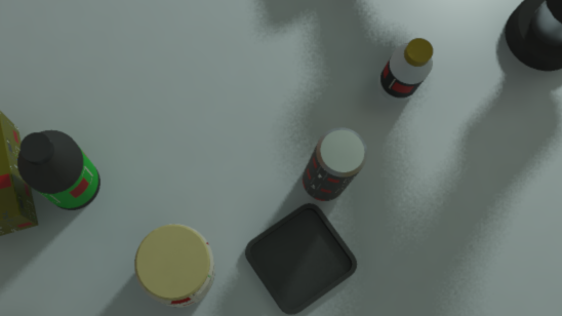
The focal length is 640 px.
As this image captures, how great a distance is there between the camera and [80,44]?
81.3 centimetres

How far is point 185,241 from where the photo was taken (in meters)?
0.646

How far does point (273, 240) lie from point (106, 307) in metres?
0.209

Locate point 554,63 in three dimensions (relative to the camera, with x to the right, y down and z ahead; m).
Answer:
(0.340, -0.119, 0.826)

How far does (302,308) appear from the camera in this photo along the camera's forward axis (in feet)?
2.421

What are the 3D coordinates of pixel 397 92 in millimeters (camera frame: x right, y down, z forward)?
(142, -80, 798)

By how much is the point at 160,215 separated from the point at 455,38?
17.57 inches

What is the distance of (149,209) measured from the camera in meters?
0.765

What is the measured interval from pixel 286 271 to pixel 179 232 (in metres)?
0.164

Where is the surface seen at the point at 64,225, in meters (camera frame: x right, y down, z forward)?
(-0.259, 0.080, 0.752)

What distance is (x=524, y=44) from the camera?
82.6 centimetres

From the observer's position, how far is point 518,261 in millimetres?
787

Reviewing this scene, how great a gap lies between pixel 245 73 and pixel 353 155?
22.4 cm

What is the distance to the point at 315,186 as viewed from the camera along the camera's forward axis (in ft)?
2.403

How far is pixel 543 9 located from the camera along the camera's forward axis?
0.804 meters

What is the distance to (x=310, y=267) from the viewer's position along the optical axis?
2.495 feet
